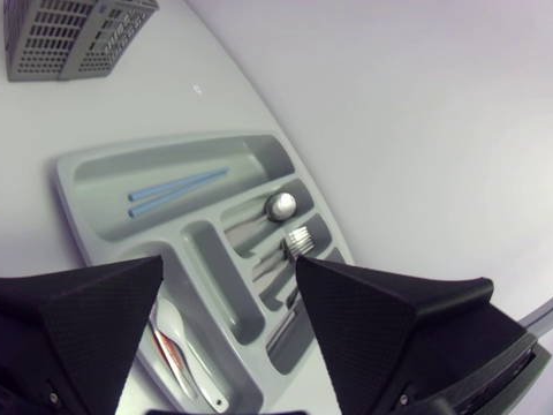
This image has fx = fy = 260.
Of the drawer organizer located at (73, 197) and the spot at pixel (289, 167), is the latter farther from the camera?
Yes.
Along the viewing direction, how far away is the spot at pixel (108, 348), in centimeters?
5.7 cm.
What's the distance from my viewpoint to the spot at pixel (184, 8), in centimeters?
58.7 cm.
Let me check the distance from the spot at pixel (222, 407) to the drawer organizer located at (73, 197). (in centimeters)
22.9 cm.
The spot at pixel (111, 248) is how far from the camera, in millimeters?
157 mm.
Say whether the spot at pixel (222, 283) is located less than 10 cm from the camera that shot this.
No.
